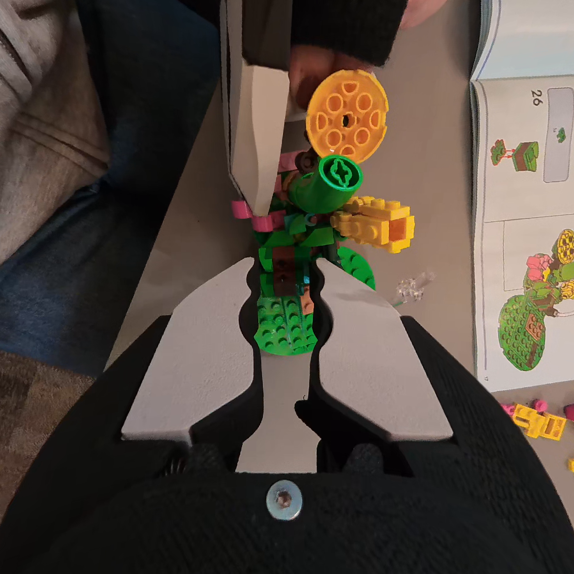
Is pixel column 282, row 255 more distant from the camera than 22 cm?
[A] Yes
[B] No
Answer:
[B] No
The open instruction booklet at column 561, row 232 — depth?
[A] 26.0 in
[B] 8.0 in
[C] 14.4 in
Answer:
[B] 8.0 in
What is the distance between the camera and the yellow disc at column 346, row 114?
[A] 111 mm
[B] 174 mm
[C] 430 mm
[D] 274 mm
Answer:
[A] 111 mm
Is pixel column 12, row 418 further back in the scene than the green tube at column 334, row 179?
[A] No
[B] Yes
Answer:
[B] Yes
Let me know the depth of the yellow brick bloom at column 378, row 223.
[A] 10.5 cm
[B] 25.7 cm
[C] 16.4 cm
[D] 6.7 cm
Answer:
[A] 10.5 cm
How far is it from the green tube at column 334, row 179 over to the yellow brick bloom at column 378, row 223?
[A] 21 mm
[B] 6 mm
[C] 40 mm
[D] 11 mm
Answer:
[A] 21 mm
